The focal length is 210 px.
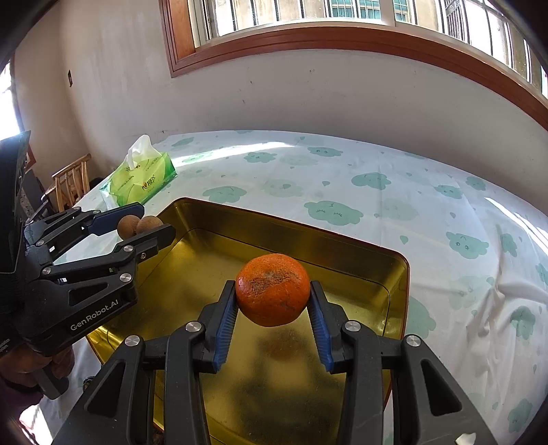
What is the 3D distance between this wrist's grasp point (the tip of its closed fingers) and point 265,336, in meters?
0.054

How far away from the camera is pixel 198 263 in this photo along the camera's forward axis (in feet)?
0.703

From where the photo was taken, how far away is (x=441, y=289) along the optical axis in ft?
0.513

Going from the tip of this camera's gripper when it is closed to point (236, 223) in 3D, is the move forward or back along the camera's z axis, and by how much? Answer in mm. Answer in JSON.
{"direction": "forward", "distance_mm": 80}

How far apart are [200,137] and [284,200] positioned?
1.300ft

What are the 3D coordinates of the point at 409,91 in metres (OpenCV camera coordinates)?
(0.325, -0.338, 0.340)

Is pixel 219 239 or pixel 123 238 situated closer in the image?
pixel 123 238

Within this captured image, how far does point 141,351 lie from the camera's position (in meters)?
0.058

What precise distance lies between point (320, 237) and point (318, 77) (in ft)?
1.613

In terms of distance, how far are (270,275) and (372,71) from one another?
1.764 ft

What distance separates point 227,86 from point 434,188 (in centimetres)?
64.9

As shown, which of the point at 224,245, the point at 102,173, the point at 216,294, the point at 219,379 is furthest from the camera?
the point at 102,173

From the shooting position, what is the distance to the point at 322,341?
7.6 centimetres

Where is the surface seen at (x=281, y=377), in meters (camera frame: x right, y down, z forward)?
(0.006, 0.107, 0.130)

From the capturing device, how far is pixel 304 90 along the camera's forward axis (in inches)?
18.67

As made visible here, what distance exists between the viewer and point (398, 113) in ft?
1.288

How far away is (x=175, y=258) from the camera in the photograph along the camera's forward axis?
0.222 m

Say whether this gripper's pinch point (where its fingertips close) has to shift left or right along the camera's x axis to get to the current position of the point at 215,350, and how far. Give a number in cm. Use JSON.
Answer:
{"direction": "left", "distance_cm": 2.3}

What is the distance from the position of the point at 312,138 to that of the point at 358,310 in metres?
0.381

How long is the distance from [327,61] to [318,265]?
51.0cm

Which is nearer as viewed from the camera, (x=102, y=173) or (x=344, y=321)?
(x=344, y=321)

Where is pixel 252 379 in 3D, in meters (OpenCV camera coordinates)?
(-0.016, 0.110, 0.130)

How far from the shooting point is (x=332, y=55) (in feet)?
1.217

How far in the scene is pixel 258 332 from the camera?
0.158 m

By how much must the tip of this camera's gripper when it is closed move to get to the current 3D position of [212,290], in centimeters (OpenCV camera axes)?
(-5.9, 1.8, 6.1)

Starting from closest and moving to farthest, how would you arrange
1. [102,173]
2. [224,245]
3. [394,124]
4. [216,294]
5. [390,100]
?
[216,294]
[224,245]
[390,100]
[394,124]
[102,173]

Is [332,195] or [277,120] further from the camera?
[277,120]
